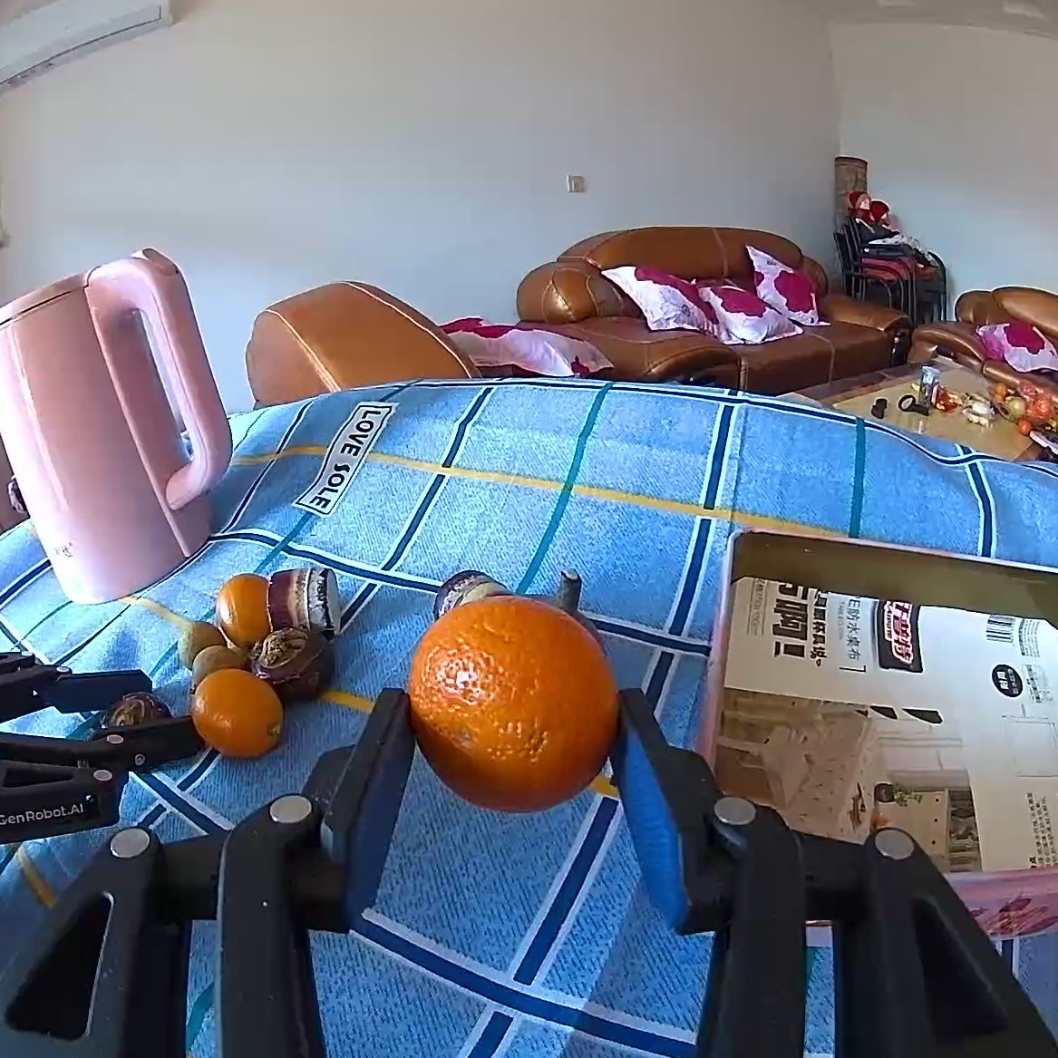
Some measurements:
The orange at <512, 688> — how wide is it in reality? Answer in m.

0.041

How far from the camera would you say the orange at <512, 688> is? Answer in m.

0.103

